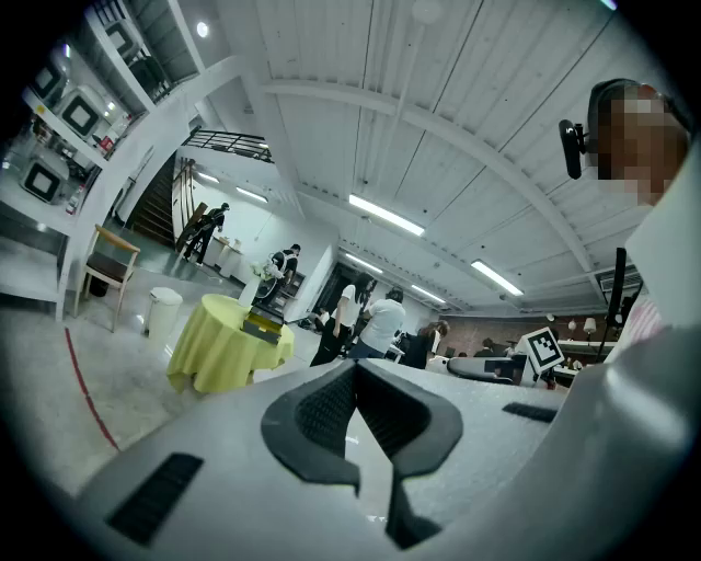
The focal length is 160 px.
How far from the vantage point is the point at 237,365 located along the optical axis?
2.052 feet

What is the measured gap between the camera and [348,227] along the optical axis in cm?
419.5

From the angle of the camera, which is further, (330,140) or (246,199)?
(246,199)

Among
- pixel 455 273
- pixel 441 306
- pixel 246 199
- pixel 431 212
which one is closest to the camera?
pixel 431 212

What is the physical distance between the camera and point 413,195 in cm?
225.7

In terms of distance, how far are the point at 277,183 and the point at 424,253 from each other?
3968 mm

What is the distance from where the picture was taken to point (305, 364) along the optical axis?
2.432 meters

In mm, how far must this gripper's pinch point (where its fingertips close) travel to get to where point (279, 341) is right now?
855

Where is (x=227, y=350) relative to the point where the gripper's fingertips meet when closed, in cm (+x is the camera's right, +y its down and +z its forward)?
(-57.5, 26.4, 50.3)

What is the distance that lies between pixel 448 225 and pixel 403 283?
2.869 m

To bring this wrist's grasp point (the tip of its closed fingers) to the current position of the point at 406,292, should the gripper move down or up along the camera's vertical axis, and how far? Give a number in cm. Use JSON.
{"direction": "down", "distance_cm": 33.5}

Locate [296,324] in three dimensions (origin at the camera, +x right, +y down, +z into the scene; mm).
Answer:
(-1616, 1282, 4515)

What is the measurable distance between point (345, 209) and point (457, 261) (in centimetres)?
251.9

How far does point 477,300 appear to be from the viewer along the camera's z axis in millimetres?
4280

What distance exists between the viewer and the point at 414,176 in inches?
76.26

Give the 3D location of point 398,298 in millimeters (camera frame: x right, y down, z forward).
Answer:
(571, 233, 2042)

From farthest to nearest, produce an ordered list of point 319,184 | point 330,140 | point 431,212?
point 319,184
point 431,212
point 330,140

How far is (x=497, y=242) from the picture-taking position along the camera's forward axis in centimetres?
210.0

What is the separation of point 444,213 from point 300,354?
10.973ft

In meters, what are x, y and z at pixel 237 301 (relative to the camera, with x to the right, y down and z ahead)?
(-0.833, 0.157, 1.049)

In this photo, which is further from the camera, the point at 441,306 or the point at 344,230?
the point at 441,306

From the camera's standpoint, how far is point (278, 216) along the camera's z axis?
437.1cm

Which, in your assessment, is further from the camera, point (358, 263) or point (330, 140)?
point (358, 263)

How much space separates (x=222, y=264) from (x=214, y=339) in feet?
14.648

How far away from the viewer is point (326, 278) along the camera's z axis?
5619 mm

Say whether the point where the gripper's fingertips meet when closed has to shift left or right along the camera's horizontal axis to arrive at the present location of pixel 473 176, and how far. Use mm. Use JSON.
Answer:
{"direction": "right", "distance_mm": 1383}

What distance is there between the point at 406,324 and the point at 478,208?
409.4 cm
